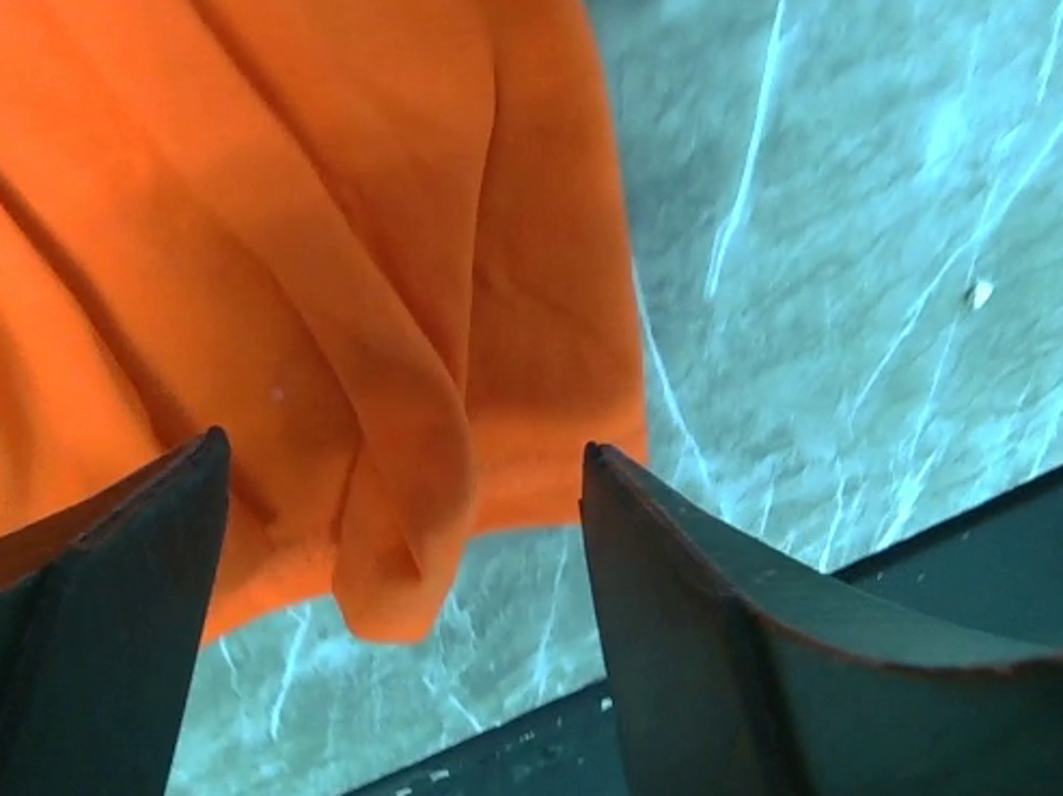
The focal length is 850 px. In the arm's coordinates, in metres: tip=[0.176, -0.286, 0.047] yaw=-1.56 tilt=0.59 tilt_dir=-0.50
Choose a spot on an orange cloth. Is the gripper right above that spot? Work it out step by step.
Orange cloth: at (154, 136)
Going straight down, the gripper lands at: (368, 396)
Error right in the image ≈ -0.036 m
Error up in the image ≈ 0.052 m
Image right, in the arm's axes = (cos(yaw), sin(yaw)) = (cos(-1.56), sin(-1.56)) = (0.011, -1.000)
Image up, in the arm's axes = (-sin(yaw), cos(yaw)) = (1.000, 0.011)
Move = error right × image right + error up × image up = -0.036 × (0.011, -1.000) + 0.052 × (1.000, 0.011) = (0.052, 0.037) m
New position = tip + move = (0.176, -0.286) + (0.052, 0.037) = (0.228, -0.249) m
Length of the move = √(0.052² + 0.037²) = 0.064 m
Lined up (within 0.02 m)? 0.064 ≥ 0.02, so no
